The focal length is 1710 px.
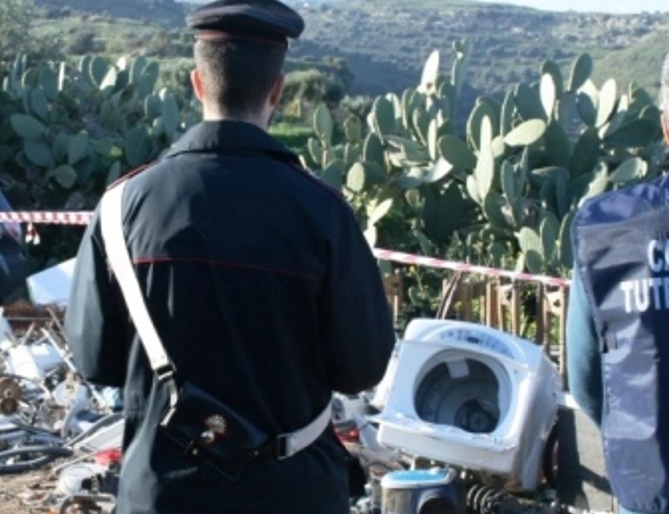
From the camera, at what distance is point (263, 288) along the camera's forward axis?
11.6ft

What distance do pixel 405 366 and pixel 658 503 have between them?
235 inches

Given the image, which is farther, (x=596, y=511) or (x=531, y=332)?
(x=531, y=332)

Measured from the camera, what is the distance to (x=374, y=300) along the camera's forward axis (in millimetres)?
3673

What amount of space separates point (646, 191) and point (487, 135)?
434 inches

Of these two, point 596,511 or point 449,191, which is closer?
point 596,511

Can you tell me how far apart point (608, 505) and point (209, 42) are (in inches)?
229

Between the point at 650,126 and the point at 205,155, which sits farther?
the point at 650,126

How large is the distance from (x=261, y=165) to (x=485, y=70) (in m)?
65.6

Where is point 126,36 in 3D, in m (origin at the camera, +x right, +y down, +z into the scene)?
(-8.73, -9.24, 71.79)

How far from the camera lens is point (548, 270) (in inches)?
507

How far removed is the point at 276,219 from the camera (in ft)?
11.7

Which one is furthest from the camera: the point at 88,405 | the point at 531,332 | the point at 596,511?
the point at 531,332

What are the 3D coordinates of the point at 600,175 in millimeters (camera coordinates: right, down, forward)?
(2142, -654, 14024)

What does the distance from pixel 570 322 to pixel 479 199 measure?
424 inches

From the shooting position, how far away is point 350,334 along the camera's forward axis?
11.9ft

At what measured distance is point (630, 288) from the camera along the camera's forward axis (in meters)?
3.35

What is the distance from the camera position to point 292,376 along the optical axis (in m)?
3.59

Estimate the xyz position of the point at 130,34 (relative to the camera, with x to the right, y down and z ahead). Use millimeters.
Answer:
(-8685, -9448, 72798)

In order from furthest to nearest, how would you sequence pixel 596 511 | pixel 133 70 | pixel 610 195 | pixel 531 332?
pixel 133 70 > pixel 531 332 > pixel 596 511 > pixel 610 195

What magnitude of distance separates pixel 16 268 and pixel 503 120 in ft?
16.0

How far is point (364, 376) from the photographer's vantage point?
12.1 ft

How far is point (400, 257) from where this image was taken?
11045 millimetres
